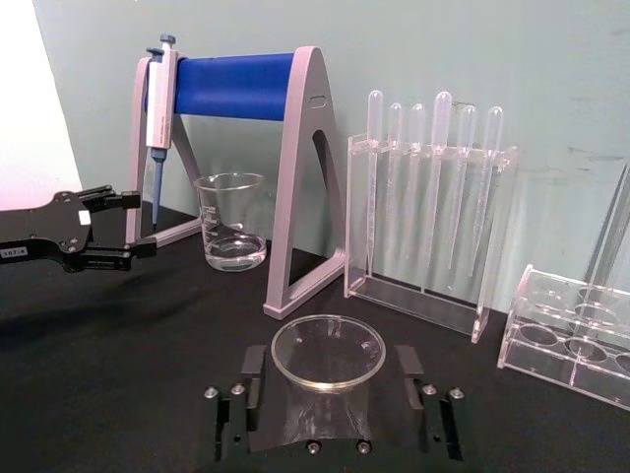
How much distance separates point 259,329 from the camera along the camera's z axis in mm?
410

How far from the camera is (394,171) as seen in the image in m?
0.44

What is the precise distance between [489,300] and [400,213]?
138 mm

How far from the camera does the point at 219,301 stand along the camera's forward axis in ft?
1.52

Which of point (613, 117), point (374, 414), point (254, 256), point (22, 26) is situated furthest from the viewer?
point (22, 26)

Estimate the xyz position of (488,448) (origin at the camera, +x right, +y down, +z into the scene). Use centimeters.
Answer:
(12.7, 15.3, 27.7)

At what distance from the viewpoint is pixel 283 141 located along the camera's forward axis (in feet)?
1.30

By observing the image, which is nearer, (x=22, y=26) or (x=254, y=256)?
(x=254, y=256)

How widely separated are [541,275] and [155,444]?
1.255 ft

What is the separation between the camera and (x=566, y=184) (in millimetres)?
358

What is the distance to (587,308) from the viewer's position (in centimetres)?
37.1

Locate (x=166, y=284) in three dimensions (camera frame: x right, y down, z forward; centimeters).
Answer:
(-18.9, 6.2, 50.1)

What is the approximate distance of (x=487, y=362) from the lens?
0.36 meters

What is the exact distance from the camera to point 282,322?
1.381ft

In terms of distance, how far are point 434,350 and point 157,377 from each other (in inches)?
10.22

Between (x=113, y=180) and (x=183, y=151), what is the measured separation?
0.40 m

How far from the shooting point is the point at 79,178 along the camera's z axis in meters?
1.02

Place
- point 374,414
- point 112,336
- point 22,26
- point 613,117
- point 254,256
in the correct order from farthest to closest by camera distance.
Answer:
point 22,26 → point 254,256 → point 112,336 → point 613,117 → point 374,414

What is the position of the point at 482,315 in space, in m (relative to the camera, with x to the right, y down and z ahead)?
(0.171, 0.079, 0.387)

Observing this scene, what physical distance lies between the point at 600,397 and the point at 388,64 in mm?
372

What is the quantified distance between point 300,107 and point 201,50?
12.09 inches

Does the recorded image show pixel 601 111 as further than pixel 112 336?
No
